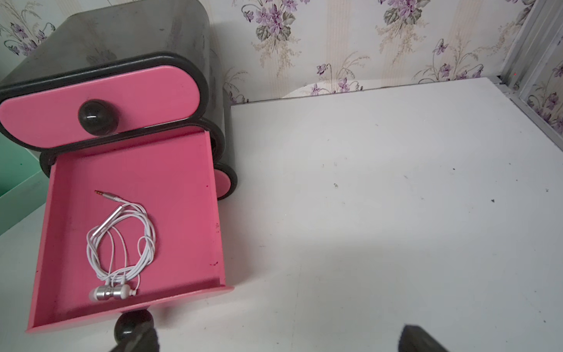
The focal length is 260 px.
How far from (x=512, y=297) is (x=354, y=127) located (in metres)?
0.277

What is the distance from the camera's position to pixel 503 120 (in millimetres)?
411

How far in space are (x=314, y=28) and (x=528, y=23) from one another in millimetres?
359

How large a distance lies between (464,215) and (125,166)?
1.301 ft

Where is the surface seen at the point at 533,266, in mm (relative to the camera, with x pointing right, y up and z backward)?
(250, -85, -263)

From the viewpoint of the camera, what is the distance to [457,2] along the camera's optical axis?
46.7 centimetres

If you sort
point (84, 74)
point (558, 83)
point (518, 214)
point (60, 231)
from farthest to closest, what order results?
point (558, 83) → point (518, 214) → point (60, 231) → point (84, 74)

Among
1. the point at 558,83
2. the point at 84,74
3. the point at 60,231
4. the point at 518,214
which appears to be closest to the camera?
the point at 84,74

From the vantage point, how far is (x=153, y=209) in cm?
27.5

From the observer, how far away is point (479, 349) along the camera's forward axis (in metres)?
0.221

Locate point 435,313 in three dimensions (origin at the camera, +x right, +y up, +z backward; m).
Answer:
(0.144, -0.120, -0.242)

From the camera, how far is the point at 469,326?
0.233m

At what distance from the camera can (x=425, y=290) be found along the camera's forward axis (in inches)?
10.09

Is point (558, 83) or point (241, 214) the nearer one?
point (241, 214)

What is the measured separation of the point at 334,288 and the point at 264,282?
7.4 centimetres

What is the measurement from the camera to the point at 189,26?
29.3cm

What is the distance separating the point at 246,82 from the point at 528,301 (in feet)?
1.643

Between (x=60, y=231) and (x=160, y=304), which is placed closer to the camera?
(x=160, y=304)

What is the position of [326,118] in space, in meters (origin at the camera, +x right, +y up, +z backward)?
(0.077, 0.091, -0.458)

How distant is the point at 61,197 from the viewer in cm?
26.7

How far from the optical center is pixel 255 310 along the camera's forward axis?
256 mm

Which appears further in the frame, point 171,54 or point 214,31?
point 214,31

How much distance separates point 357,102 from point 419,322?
1.139 ft
